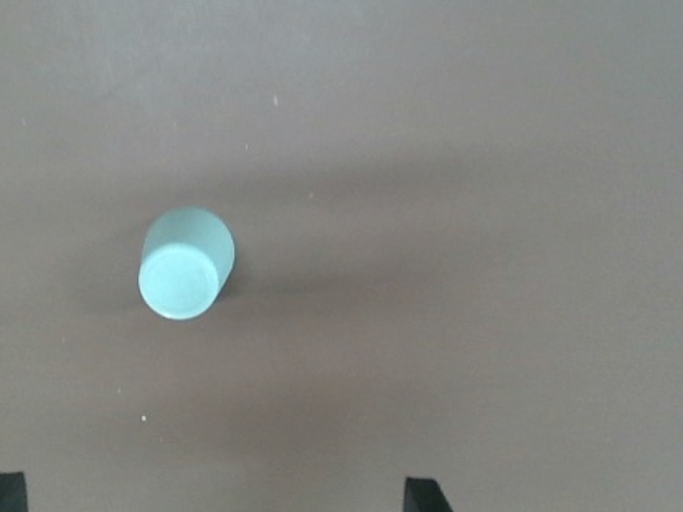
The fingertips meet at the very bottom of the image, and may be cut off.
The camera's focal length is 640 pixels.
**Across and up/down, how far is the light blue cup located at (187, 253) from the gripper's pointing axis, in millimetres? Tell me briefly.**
You'd move 39 millimetres to the left and 31 millimetres up.

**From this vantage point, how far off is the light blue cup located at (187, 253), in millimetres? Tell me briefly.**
Approximately 446 millimetres.

